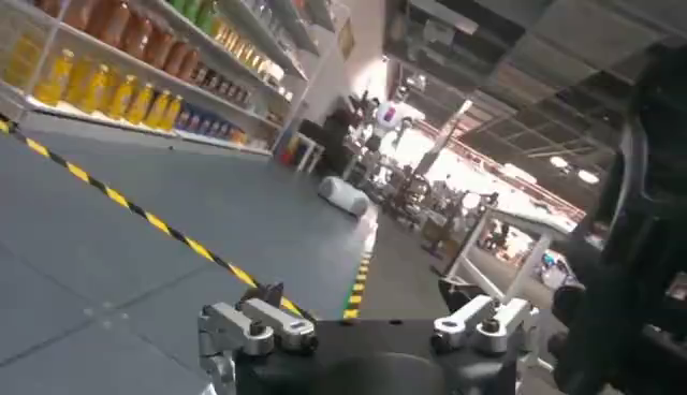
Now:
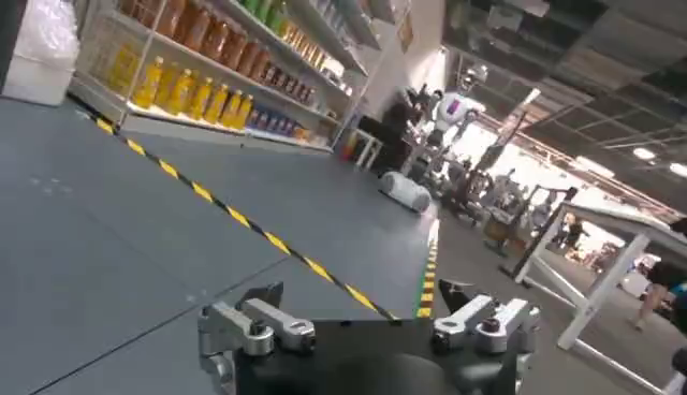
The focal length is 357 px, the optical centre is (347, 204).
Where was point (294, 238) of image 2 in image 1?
[218, 244]
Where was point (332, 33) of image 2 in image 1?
[269, 36]
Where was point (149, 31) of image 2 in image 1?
[54, 21]
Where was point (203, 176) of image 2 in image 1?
[119, 180]
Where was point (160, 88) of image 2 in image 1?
[70, 84]
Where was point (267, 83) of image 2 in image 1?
[199, 83]
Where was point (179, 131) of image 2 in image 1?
[94, 131]
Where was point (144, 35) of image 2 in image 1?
[47, 25]
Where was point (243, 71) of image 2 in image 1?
[170, 70]
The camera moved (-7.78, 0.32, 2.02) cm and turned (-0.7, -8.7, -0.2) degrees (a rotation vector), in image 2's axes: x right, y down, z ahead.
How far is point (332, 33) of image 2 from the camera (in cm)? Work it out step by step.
In image 1: (269, 36)
Lens distortion: small
With the camera's turn undone = (269, 36) rotated by (0.7, 8.7, 0.2) degrees = (325, 34)
Shift in x = 325 - 332 = -7 px, too small to triangulate
Depth by eye ≈ 298.8 cm
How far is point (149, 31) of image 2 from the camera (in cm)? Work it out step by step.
In image 1: (54, 21)
Lens distortion: small
With the camera's turn undone = (54, 21) rotated by (0.7, 8.7, 0.2) degrees = (134, 34)
Shift in x = 134 - 149 = -15 px
Pixels from centre = 134 - 347 = -213 px
Depth = (focal length · move right - pixels from centre · move ahead) / shift = (357 · (-7.78) - (-213) · 2.02) / (-15) = (-2777.46 - (-430.26)) / (-15) = -2347.2 / (-15) = 156.5 cm
